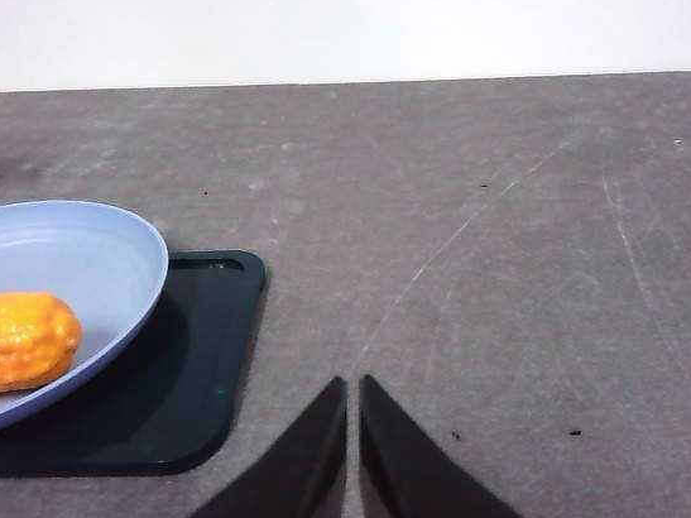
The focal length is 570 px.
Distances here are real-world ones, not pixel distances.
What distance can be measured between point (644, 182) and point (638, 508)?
304mm

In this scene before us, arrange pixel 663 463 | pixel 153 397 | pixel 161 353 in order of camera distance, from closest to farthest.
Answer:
pixel 663 463 → pixel 153 397 → pixel 161 353

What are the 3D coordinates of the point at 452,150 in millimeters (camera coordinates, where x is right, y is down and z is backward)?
(98, -99, -517)

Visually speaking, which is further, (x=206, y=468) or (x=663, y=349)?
(x=663, y=349)

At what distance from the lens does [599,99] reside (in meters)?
0.617

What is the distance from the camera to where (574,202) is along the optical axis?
430 millimetres

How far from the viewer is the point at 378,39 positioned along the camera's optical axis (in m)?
0.672

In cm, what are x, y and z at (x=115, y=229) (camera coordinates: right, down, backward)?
(-14.8, -1.9, -36.8)

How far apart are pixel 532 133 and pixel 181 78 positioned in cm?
42.4

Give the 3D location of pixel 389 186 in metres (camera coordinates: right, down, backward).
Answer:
(0.036, -0.059, -0.462)

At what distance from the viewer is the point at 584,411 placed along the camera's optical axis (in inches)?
10.35

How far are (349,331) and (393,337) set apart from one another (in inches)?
0.97

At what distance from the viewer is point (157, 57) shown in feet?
2.258

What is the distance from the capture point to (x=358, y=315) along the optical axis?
0.326m

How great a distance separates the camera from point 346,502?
0.231 metres

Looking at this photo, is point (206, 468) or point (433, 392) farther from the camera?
point (433, 392)

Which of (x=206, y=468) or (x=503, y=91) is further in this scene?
(x=503, y=91)

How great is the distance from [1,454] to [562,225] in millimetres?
355

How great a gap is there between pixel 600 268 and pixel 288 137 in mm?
318

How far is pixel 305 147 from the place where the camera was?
0.536 metres

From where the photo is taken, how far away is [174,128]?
0.585 metres

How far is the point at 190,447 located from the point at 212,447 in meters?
0.010

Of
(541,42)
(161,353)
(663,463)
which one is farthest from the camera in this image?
(541,42)
